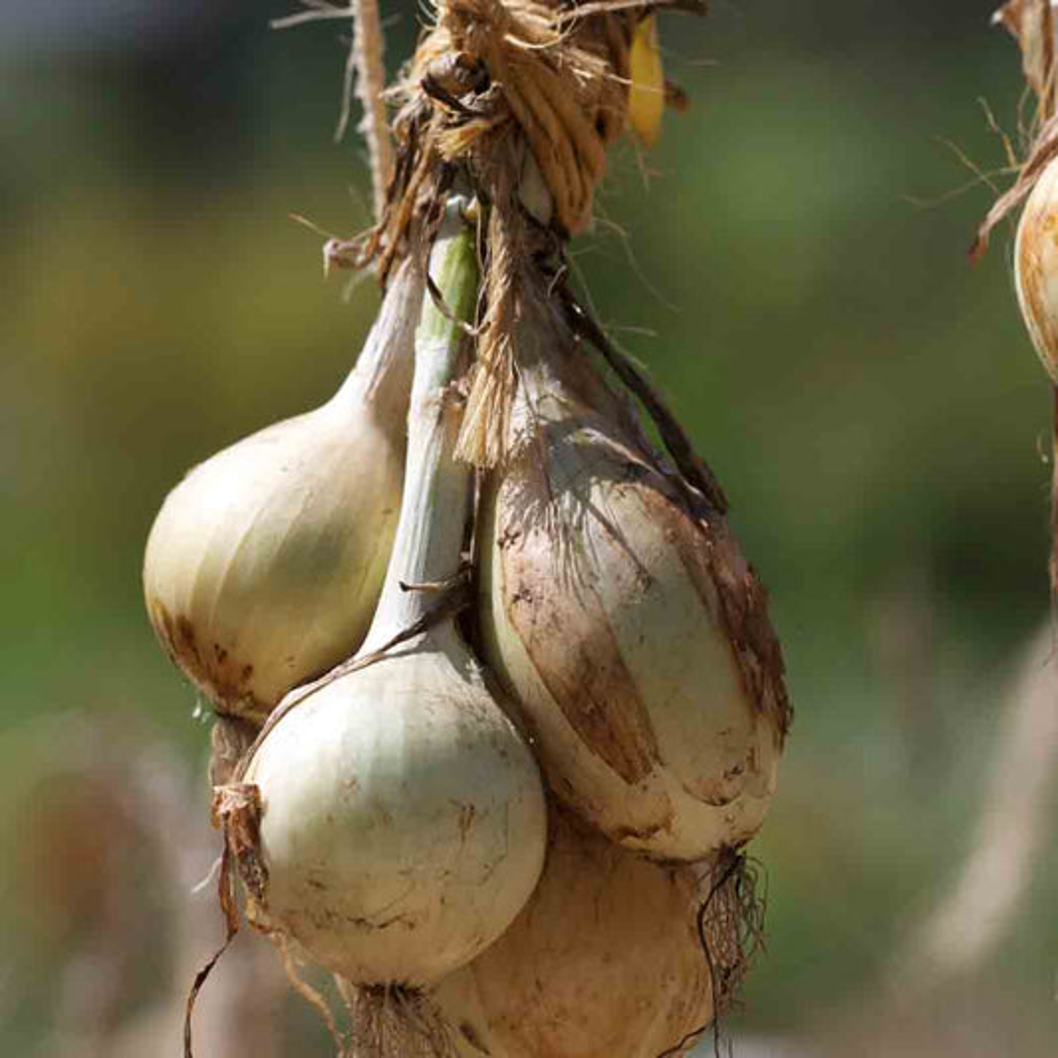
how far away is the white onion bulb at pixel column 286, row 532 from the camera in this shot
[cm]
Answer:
Roughly 70 cm
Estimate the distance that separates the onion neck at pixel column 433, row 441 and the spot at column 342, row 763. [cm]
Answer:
Roughly 10 cm
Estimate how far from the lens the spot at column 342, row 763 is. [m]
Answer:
Roughly 0.65 m
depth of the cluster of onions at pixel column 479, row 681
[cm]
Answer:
Roughly 68 cm
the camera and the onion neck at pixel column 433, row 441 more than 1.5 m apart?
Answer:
No
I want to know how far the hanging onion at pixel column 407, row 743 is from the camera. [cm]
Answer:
Roughly 65 cm
